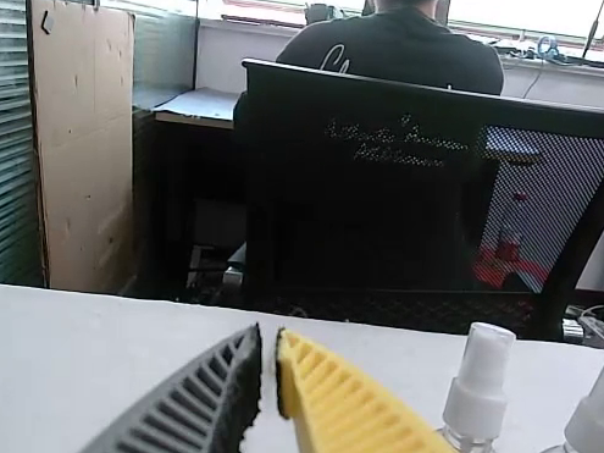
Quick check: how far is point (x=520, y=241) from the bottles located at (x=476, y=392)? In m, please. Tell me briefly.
As the crow flies, point (x=520, y=241) to the bottles located at (x=476, y=392) is 0.54m.
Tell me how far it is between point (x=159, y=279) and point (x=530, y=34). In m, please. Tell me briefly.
The real-world distance between point (x=159, y=279) and point (x=530, y=34) is approximately 1.73m.
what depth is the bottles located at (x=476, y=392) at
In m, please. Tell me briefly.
The bottles located at (x=476, y=392) has a depth from the camera of 0.22m.
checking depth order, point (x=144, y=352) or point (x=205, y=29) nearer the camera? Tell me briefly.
Measured from the camera, the closer of point (x=144, y=352) and point (x=205, y=29) is point (x=144, y=352).
